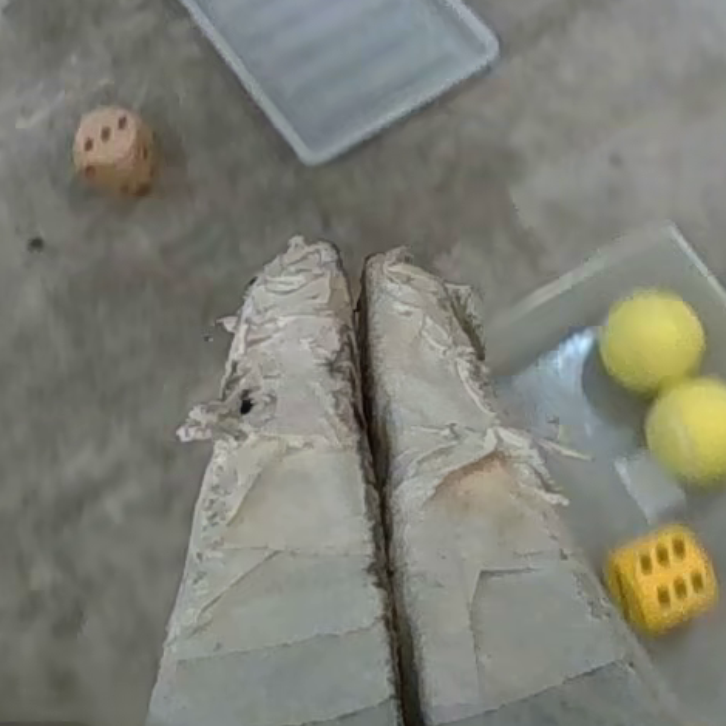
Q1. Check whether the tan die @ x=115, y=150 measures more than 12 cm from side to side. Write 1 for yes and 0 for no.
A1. 0

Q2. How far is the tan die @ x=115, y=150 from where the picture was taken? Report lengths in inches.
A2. 28.9 in.

